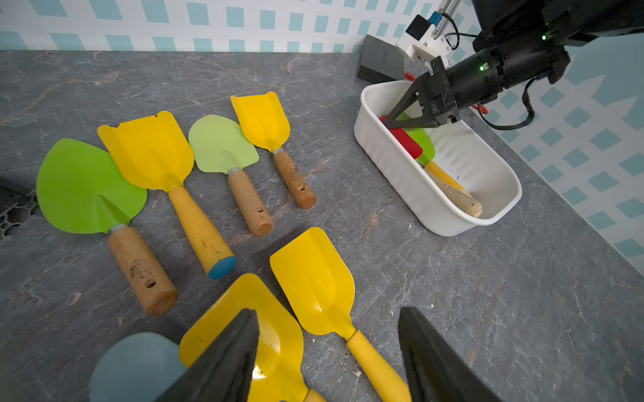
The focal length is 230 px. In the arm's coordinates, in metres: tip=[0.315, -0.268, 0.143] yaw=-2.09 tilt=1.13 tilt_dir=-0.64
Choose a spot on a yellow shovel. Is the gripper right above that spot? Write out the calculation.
Yellow shovel: at (148, 147)
Going straight down, the gripper lands at: (288, 348)
Offset right in the image ≈ -0.177 m
Offset up in the image ≈ 0.174 m
Image right, in the arm's axes = (cos(yaw), sin(yaw)) = (cos(-2.09), sin(-2.09)) = (-0.496, -0.868)
Image up, in the arm's axes = (-sin(yaw), cos(yaw)) = (0.868, -0.496)
Move = offset right * image right + offset up * image up = -0.177 * (-0.496, -0.868) + 0.174 * (0.868, -0.496) = (0.239, 0.067) m
Goal = tip + move = (0.315, -0.268) + (0.239, 0.067) = (0.554, -0.201) m
Length of the move = sqrt(0.239^2 + 0.067^2) = 0.248 m
Lined up (within 0.02 m)? 0.248 >= 0.02, so no
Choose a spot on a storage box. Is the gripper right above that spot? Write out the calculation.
Storage box: at (466, 156)
Going straight down, the gripper lands at: (288, 348)
Offset right in the image ≈ 0.273 m
Offset up in the image ≈ 0.262 m
Image right, in the arm's axes = (cos(yaw), sin(yaw)) = (cos(-2.09), sin(-2.09)) = (-0.496, -0.868)
Image up, in the arm's axes = (-sin(yaw), cos(yaw)) = (0.868, -0.496)
Move = offset right * image right + offset up * image up = 0.273 * (-0.496, -0.868) + 0.262 * (0.868, -0.496) = (0.092, -0.367) m
Goal = tip + move = (0.315, -0.268) + (0.092, -0.367) = (0.407, -0.635) m
Length of the move = sqrt(0.092^2 + (-0.367)^2) = 0.378 m
Lined up (within 0.02 m)? 0.378 >= 0.02, so no
